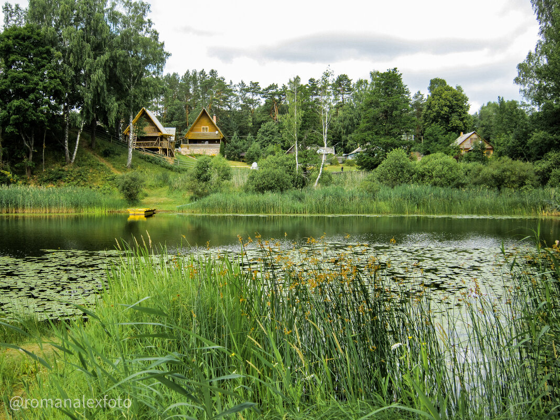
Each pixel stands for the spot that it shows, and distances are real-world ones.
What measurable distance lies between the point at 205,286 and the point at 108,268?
14.8 feet

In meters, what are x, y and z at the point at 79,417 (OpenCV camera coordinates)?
(-1.09, 1.12, 2.19)

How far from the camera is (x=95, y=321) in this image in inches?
139

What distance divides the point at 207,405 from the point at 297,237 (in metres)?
10.8

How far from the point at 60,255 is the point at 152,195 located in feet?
64.6

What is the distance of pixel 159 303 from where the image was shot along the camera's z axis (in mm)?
2121

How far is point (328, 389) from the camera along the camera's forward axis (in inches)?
105

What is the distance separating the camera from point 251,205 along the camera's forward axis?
22.3 m

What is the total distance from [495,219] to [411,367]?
59.2 feet

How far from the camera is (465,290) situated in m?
5.72

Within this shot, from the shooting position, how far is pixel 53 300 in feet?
17.9

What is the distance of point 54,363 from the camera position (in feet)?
8.01

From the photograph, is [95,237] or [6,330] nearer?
[6,330]

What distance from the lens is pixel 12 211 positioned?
21234mm

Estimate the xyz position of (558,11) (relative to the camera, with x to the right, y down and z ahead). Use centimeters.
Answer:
(1556, -1112, 2256)

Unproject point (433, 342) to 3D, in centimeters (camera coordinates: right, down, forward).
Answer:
(108, 93, 284)

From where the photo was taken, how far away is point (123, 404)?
2.24 metres

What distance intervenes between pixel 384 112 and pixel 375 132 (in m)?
1.94

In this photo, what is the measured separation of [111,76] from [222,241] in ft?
86.7

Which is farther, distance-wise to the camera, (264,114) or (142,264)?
(264,114)

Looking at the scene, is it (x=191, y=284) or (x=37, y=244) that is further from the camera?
(x=37, y=244)

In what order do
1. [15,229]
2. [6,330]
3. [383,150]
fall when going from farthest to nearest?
[383,150], [15,229], [6,330]

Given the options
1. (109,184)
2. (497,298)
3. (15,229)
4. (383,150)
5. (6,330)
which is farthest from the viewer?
(383,150)
